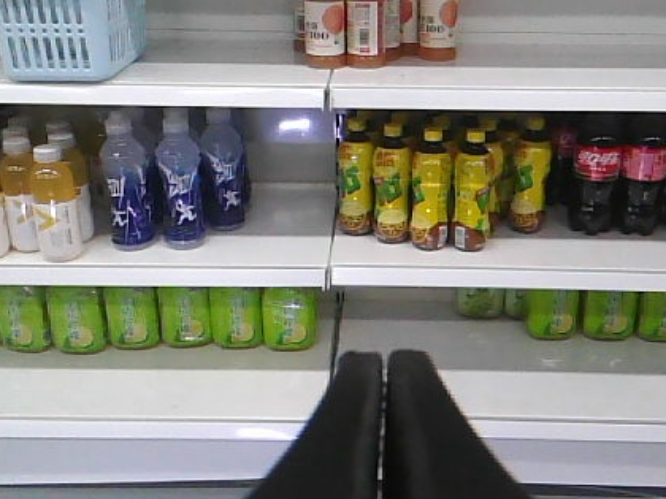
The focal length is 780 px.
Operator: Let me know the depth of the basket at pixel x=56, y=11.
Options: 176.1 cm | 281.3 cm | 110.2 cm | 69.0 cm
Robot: 110.2 cm
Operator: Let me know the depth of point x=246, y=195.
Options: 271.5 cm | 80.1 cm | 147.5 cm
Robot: 147.5 cm
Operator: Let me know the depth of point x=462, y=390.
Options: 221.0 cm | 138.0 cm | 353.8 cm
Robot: 138.0 cm
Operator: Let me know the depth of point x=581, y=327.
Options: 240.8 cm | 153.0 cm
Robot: 153.0 cm
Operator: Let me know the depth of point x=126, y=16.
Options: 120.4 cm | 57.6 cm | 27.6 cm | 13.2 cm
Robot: 120.4 cm
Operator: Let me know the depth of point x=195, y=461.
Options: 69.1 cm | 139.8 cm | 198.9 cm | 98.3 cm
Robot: 139.8 cm
